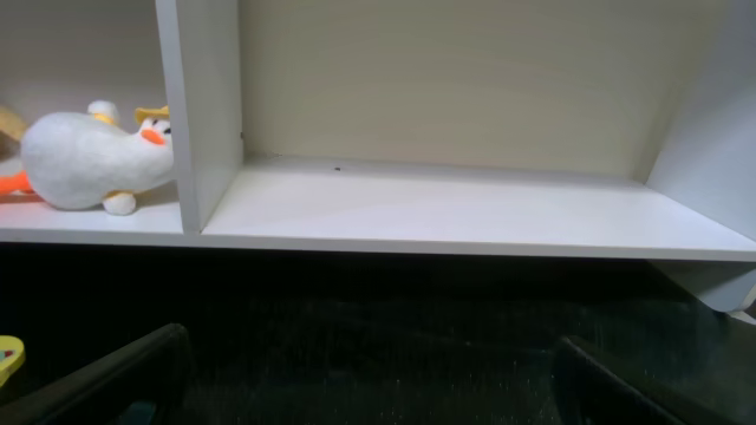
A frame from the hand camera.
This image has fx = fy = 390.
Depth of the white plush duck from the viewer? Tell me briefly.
28.4 centimetres or so.
